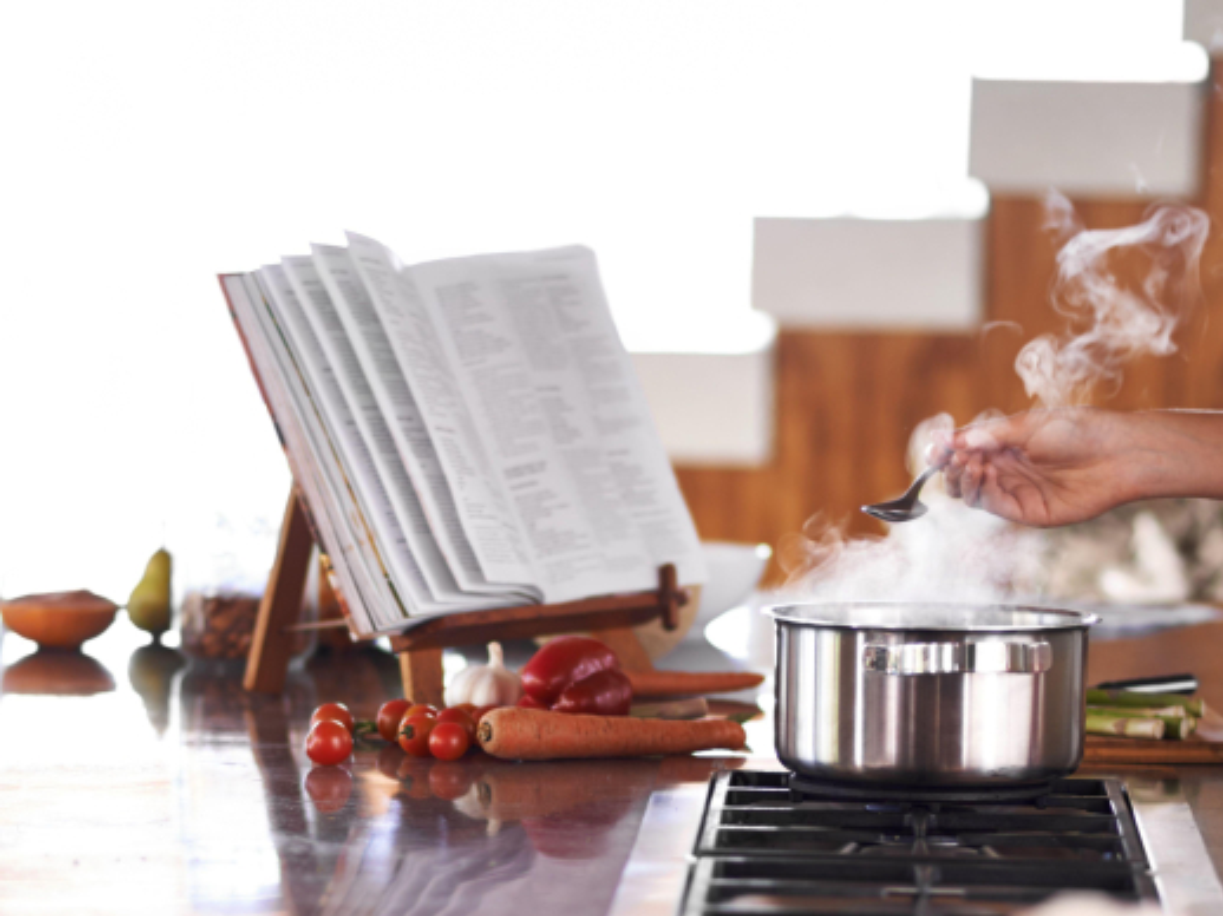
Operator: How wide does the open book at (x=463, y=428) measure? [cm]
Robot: 41 centimeters
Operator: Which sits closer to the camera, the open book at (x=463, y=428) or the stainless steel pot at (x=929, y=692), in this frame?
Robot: the stainless steel pot
